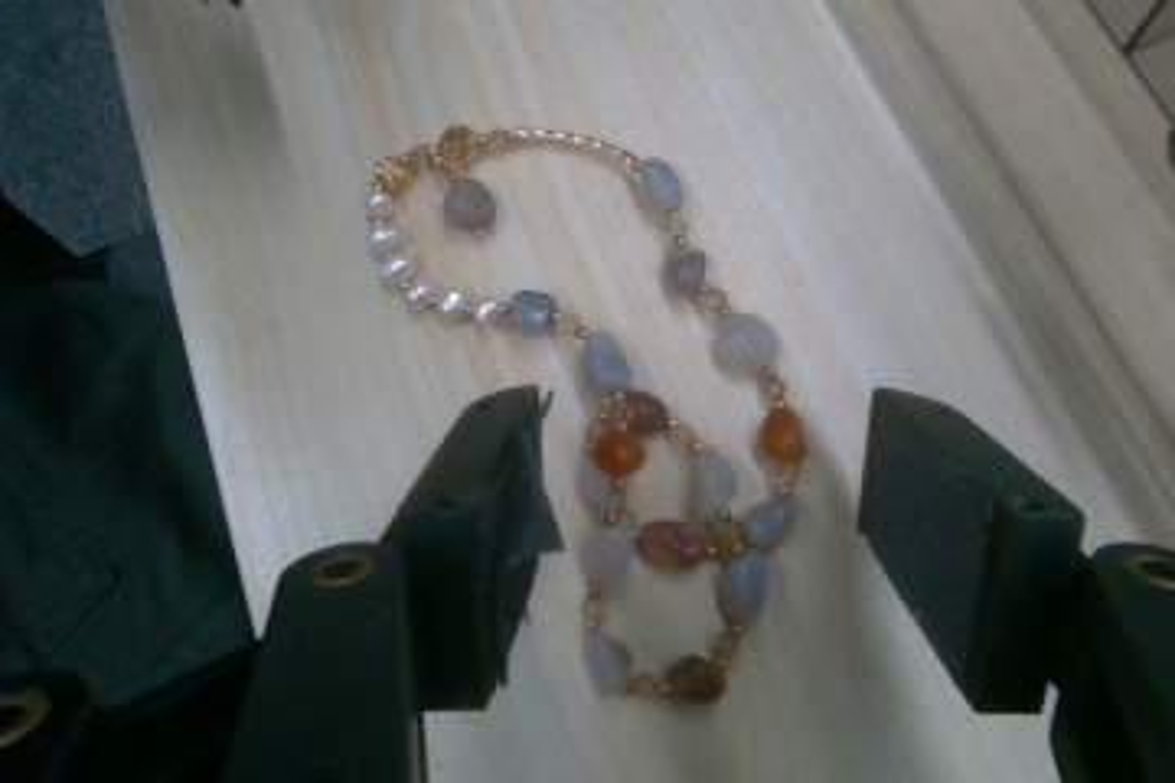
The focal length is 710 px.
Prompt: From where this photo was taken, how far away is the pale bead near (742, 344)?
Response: I'd estimate 5.0 in.

